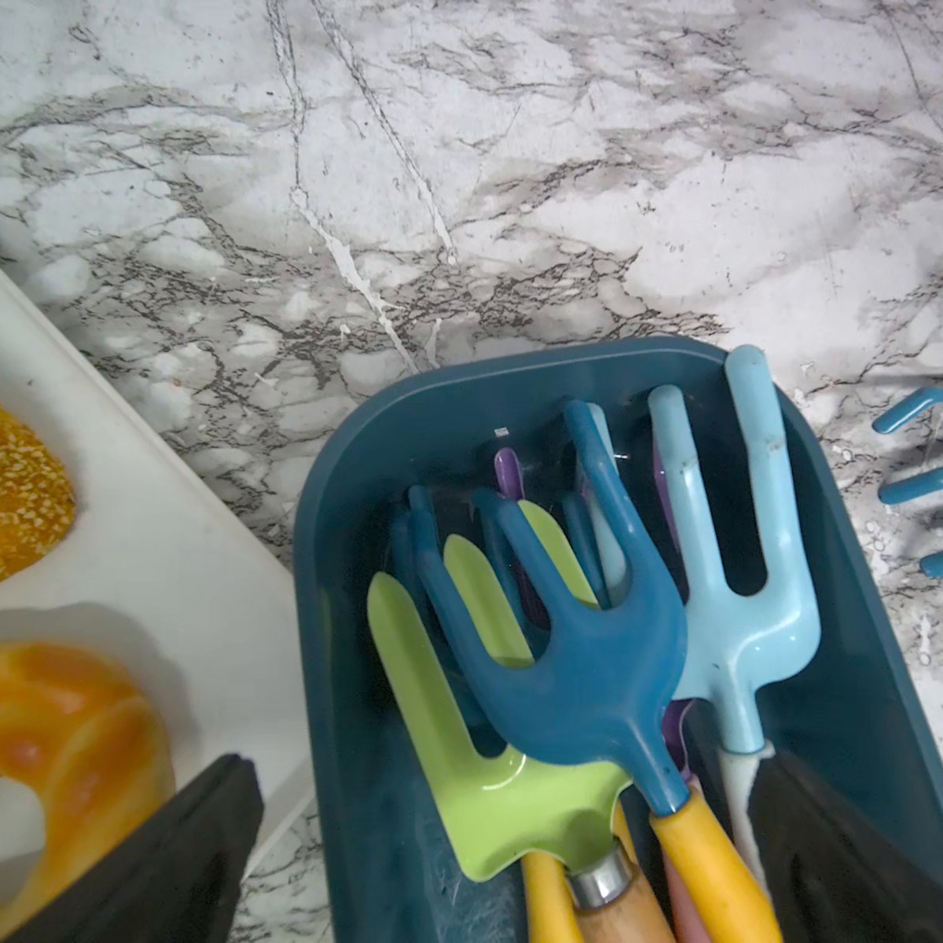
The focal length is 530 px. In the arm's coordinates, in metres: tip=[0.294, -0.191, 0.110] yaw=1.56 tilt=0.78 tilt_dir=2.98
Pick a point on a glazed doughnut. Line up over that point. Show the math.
Glazed doughnut: pixel (31, 712)
Where the gripper would land: (464, 732)
Gap right in the image ≈ -0.125 m
Gap up in the image ≈ 0.006 m
Image right, in the arm's axes = (cos(yaw), sin(yaw)) = (cos(1.56), sin(1.56)) = (0.011, 1.000)
Image up, in the arm's axes = (-sin(yaw), cos(yaw)) = (-1.000, 0.011)
Move = gap right × image right + gap up × image up = -0.125 × (0.011, 1.000) + 0.006 × (-1.000, 0.011) = (-0.007, -0.125) m
Goal = tip + move = (0.294, -0.191) + (-0.007, -0.125) = (0.287, -0.316) m
Length of the move = √((-0.007)² + (-0.125)²) = 0.125 m
Lined up before the move (within 0.02 m)? 0.125 ≥ 0.02, so no
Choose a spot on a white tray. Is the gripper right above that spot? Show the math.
White tray: pixel (157, 584)
Where the gripper would land: (464, 732)
Gap right in the image ≈ -0.107 m
Gap up in the image ≈ 0.044 m
Image right, in the arm's axes = (cos(yaw), sin(yaw)) = (cos(1.56), sin(1.56)) = (0.011, 1.000)
Image up, in the arm's axes = (-sin(yaw), cos(yaw)) = (-1.000, 0.011)
Move = gap right × image right + gap up × image up = -0.107 × (0.011, 1.000) + 0.044 × (-1.000, 0.011) = (-0.045, -0.107) m
Goal = tip + move = (0.294, -0.191) + (-0.045, -0.107) = (0.249, -0.298) m
Length of the move = √((-0.045)² + (-0.107)²) = 0.116 m
Lined up (within 0.02 m)? 0.116 ≥ 0.02, so no
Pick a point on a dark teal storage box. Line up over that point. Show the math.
Dark teal storage box: pixel (843, 712)
Where the gripper would land: (464, 732)
Gap right in the image ≈ 0.116 m
Gap up in the image ≈ 0.005 m
Image right, in the arm's axes = (cos(yaw), sin(yaw)) = (cos(1.56), sin(1.56)) = (0.011, 1.000)
Image up, in the arm's axes = (-sin(yaw), cos(yaw)) = (-1.000, 0.011)
Move = gap right × image right + gap up × image up = 0.116 × (0.011, 1.000) + 0.005 × (-1.000, 0.011) = (-0.004, 0.116) m
Goal = tip + move = (0.294, -0.191) + (-0.004, 0.116) = (0.290, -0.075) m
Length of the move = √((-0.004)² + 0.116²) = 0.116 m
Lined up before the move (within 0.02 m)? 0.116 ≥ 0.02, so no
